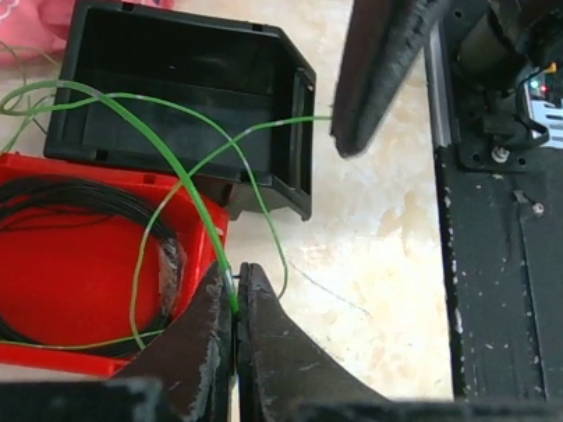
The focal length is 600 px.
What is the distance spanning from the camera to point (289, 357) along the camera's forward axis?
8.9 cm

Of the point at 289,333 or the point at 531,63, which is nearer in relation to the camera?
the point at 289,333

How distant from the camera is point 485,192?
0.504 m

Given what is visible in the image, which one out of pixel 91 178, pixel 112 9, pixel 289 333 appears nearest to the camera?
pixel 289 333

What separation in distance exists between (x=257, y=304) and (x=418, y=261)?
37.8 cm

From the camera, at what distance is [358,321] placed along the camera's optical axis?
0.448m

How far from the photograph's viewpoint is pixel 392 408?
0.034 meters

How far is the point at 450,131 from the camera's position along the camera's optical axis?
1.692ft

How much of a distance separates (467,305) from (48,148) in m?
0.323

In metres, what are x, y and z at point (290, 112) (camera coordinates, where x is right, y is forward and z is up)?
(0.006, 0.447, 0.073)

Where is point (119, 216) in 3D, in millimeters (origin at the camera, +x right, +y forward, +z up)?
(-115, 419, -4)

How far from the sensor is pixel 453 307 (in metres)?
0.469

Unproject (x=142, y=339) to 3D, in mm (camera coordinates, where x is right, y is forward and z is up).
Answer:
(-93, 397, -85)

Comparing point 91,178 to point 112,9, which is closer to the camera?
point 91,178

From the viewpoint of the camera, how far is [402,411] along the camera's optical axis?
0.034m

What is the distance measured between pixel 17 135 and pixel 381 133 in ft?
0.936

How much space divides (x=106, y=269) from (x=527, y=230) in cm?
33.0

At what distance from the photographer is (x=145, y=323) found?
40.3 centimetres

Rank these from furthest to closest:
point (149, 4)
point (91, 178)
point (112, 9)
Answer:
point (149, 4) → point (112, 9) → point (91, 178)

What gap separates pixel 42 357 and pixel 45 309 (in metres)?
0.082

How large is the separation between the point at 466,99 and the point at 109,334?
34.7cm

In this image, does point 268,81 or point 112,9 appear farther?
point 268,81

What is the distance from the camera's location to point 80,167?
1.163 ft
